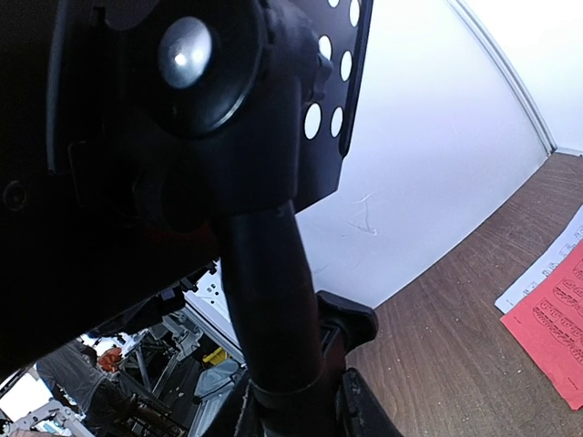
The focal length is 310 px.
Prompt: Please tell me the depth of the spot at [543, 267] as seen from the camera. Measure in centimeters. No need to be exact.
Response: Roughly 39 centimeters.

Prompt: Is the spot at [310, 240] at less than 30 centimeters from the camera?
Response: no

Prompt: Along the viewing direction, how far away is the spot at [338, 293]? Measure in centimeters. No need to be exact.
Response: About 75 centimeters.

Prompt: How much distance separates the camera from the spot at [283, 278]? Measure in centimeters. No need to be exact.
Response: About 7 centimeters from the camera.

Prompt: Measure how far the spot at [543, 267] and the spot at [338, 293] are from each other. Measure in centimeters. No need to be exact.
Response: 48 centimeters

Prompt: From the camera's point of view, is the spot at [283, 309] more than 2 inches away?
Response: yes

